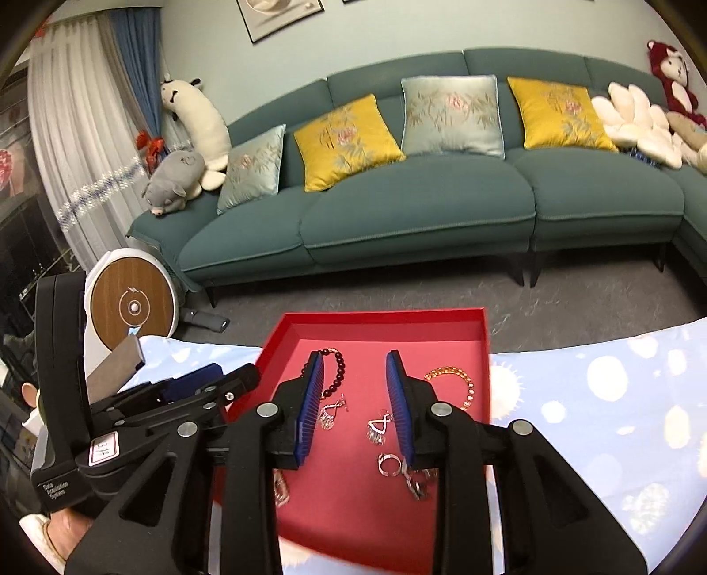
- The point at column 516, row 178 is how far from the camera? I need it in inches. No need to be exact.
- 25 inches
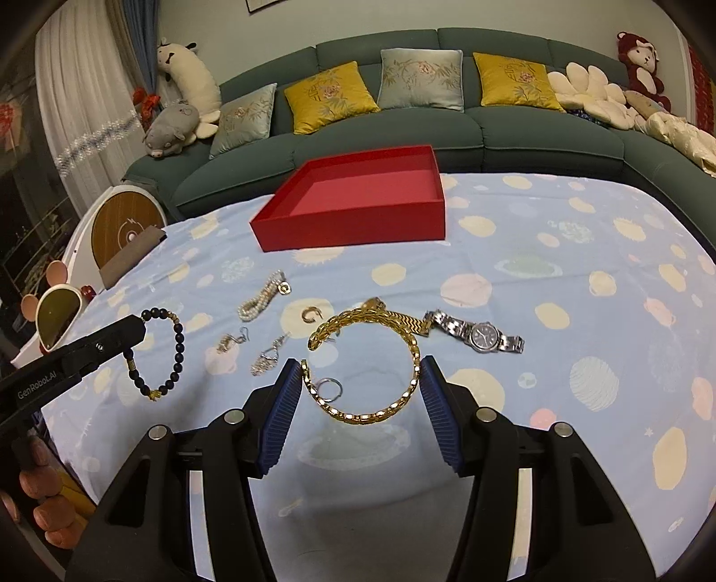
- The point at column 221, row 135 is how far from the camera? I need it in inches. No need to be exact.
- 49 inches
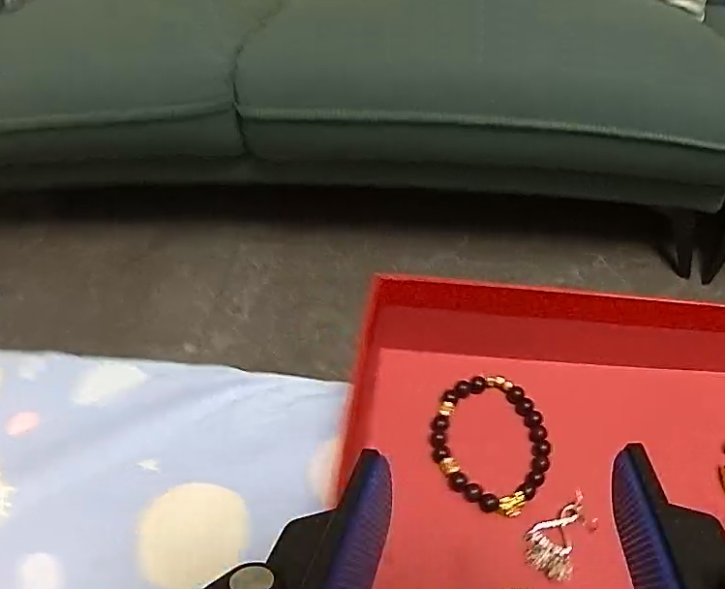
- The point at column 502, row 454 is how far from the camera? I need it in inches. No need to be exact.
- 10 inches
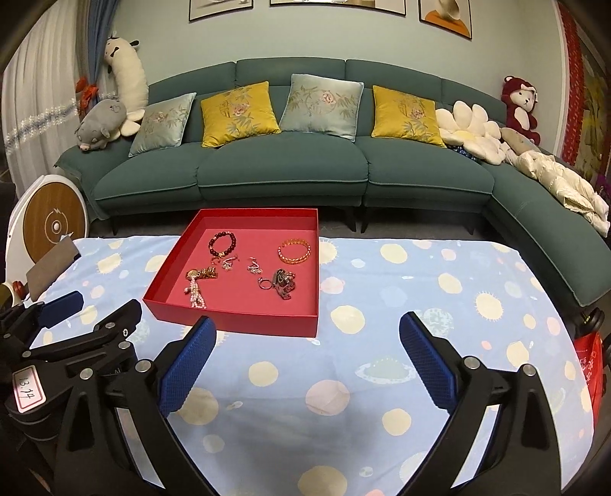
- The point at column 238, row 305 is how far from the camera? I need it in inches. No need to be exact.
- 13 inches
